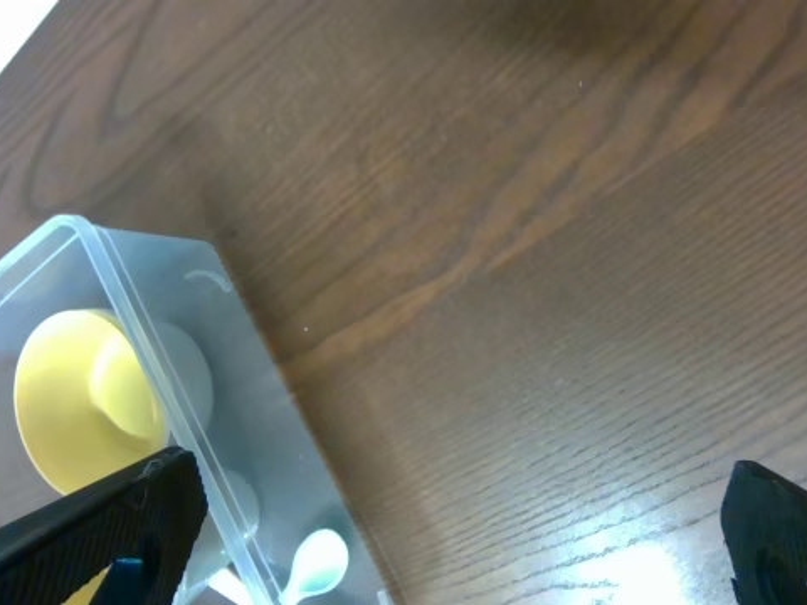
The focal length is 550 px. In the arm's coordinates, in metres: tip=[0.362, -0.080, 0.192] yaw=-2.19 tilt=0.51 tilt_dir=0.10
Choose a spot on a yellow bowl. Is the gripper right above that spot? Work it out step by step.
Yellow bowl: pixel (88, 412)
Spot straight below the gripper: (590, 348)
Error right in the picture ≈ -0.312 m
Error up in the picture ≈ -0.054 m
Picture right, in the arm's axes = (cos(yaw), sin(yaw)) = (cos(-2.19), sin(-2.19)) = (-0.580, -0.814)
Picture up, in the arm's axes = (-sin(yaw), cos(yaw)) = (0.814, -0.580)
Move = error right · picture right + error up · picture up = -0.312 · (-0.580, -0.814) + (-0.054) · (0.814, -0.580) = (0.137, 0.285) m
Goal = tip + move = (0.362, -0.080) + (0.137, 0.285) = (0.499, 0.205) m
Distance to move = √(0.137² + 0.285²) = 0.316 m
Lined up (within 0.02 m)? 0.316 ≥ 0.02, so no
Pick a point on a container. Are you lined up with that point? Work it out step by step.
Container: pixel (63, 278)
Spot straight below the gripper: (590, 348)
Error right in the picture ≈ -0.296 m
Error up in the picture ≈ 0.033 m
Picture right, in the arm's axes = (cos(yaw), sin(yaw)) = (cos(-2.19), sin(-2.19)) = (-0.580, -0.814)
Picture up, in the arm's axes = (-sin(yaw), cos(yaw)) = (0.814, -0.580)
Move = error right · picture right + error up · picture up = -0.296 · (-0.580, -0.814) + 0.033 · (0.814, -0.580) = (0.199, 0.222) m
Goal = tip + move = (0.362, -0.080) + (0.199, 0.222) = (0.561, 0.142) m
Distance to move = √(0.199² + 0.222²) = 0.298 m
Lined up (within 0.02 m)? 0.298 ≥ 0.02, so no
